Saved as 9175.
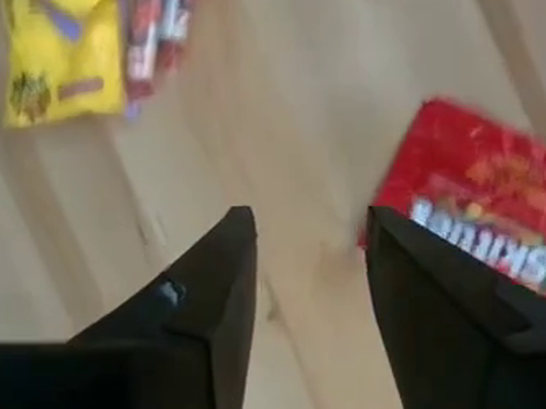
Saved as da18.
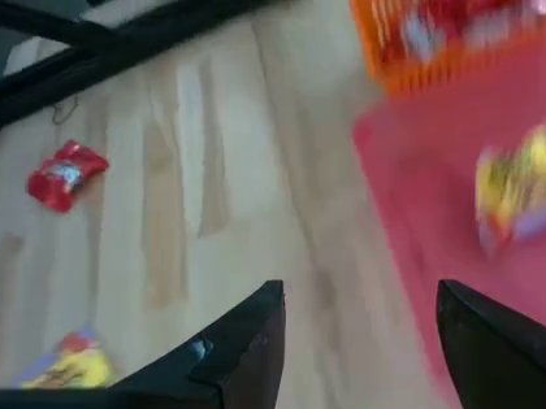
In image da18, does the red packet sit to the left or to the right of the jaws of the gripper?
left
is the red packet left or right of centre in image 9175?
right
